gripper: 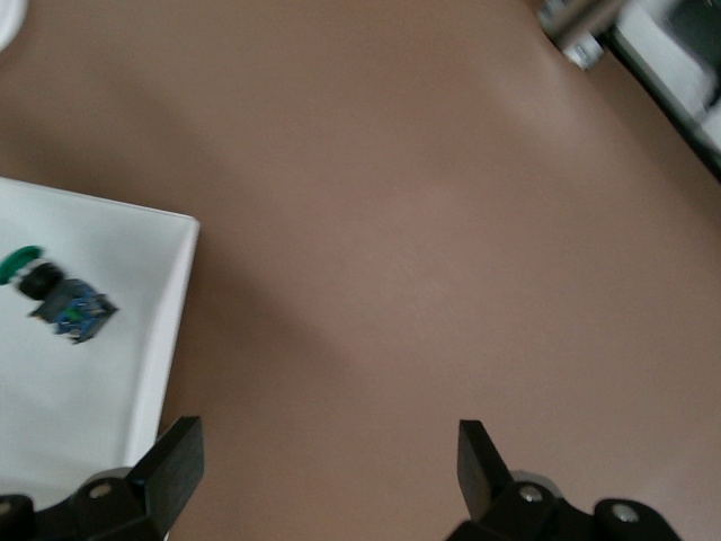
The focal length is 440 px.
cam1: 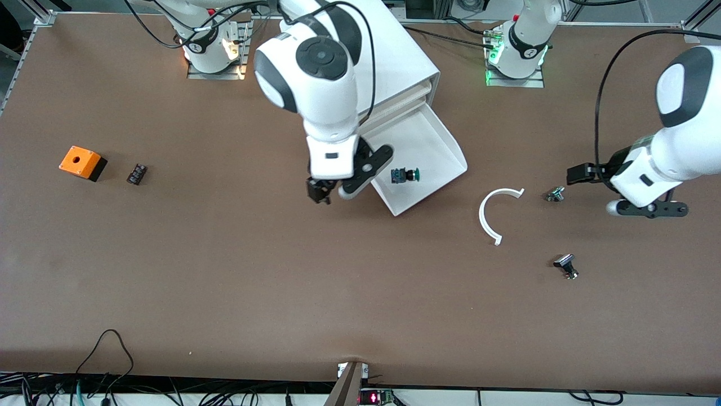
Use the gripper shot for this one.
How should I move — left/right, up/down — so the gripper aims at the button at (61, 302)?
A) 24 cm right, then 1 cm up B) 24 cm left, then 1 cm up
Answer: B) 24 cm left, then 1 cm up
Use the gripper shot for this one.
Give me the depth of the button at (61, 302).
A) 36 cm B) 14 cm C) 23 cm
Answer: A) 36 cm
